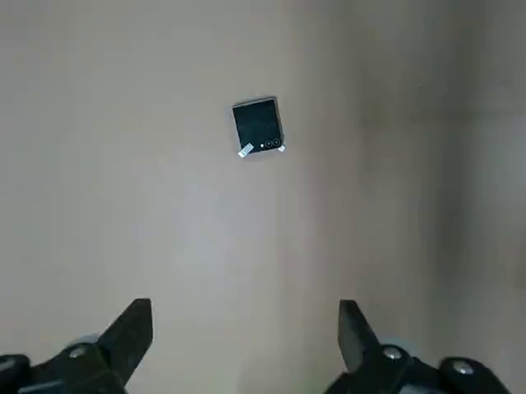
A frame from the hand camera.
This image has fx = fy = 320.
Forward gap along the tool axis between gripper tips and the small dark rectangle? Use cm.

40.2

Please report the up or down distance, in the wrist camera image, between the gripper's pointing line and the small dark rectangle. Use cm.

up: 13.3

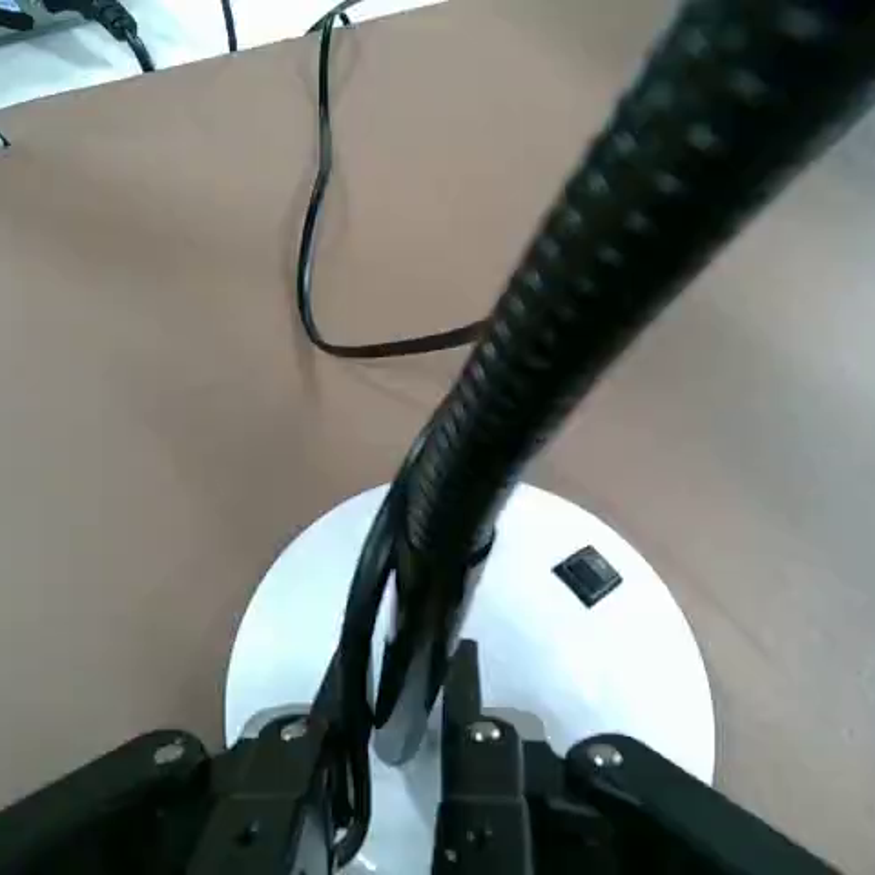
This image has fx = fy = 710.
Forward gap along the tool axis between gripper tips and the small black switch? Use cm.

7.2

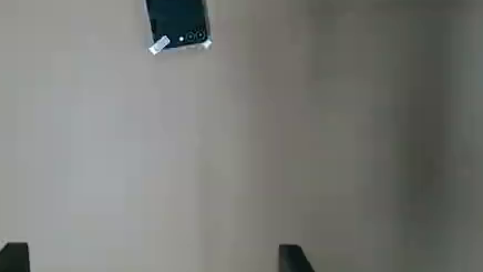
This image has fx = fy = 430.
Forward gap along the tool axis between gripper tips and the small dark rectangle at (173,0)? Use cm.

41.6

